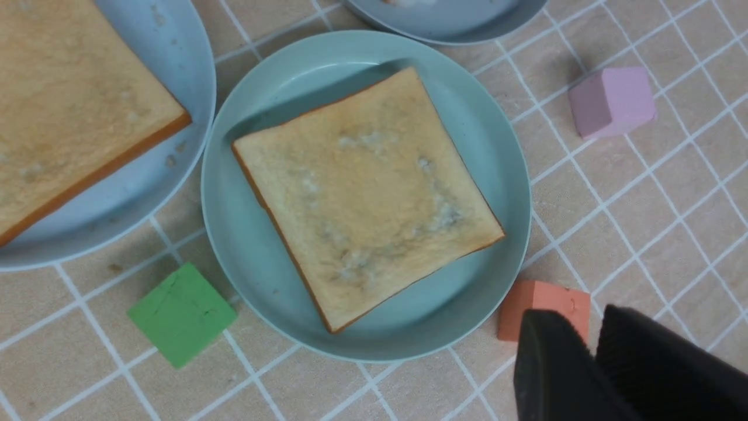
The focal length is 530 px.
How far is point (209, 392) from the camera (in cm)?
26.7
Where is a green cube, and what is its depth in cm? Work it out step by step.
Pixel: (183, 314)
Edge pixels: (157, 286), (208, 344)
Apparent size = √((208 − 157)² + (344 − 286)²) = 77 px
True size ≈ 3.5 cm
Distance = focal length × true size / apparent size = 530 × 3.5 / 77 = 24.1 cm
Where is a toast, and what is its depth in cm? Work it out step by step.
Pixel: (367, 192)
Edge pixels: (322, 107), (415, 280)
Apparent size = √((415 − 322)² + (280 − 107)²) = 196 px
True size ≈ 10.9 cm
Distance = focal length × true size / apparent size = 530 × 10.9 / 196 = 29.5 cm
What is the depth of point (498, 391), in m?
0.306
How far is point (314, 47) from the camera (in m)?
0.301
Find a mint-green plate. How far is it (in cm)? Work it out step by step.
Pixel: (333, 63)
Edge pixels: (366, 31), (366, 361)
Apparent size = 361 − 31 = 330 px
True size ≈ 18.6 cm
Distance = focal length × true size / apparent size = 530 × 18.6 / 330 = 29.9 cm
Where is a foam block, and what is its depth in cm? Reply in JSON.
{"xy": [611, 100], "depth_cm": 32.7}
